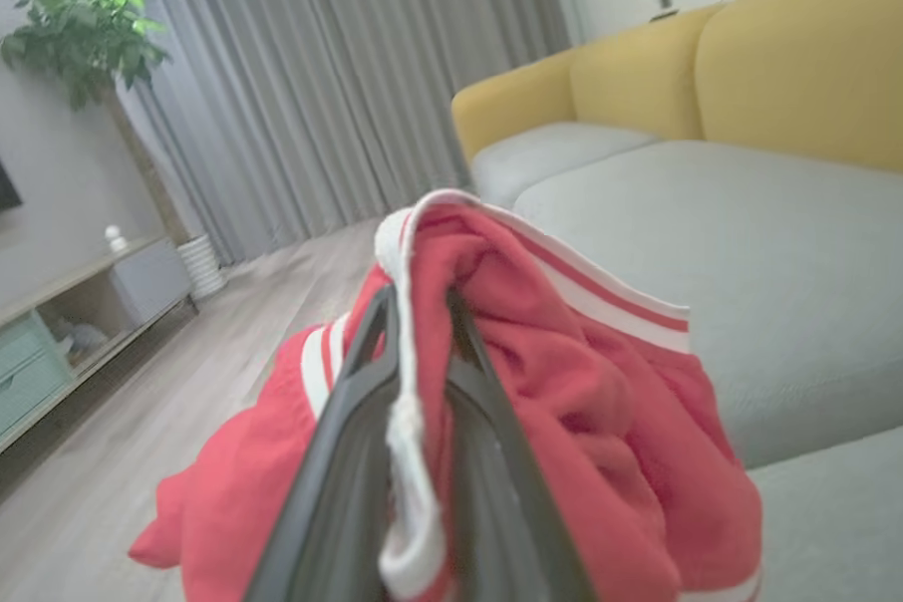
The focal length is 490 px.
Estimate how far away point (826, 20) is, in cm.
88.6
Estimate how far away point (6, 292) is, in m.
2.123
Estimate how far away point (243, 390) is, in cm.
170.7
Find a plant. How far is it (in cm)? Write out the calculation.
Position in the image: (78, 25)
Endpoints: (6, 65), (146, 13)
Span in the image = √((146 − 6)² + (65 − 13)²) = 149 px
True span ≈ 77.9 cm
Depth = focal length × true span ÷ span in the image = 490 × 77.9 ÷ 149 = 256.2 cm
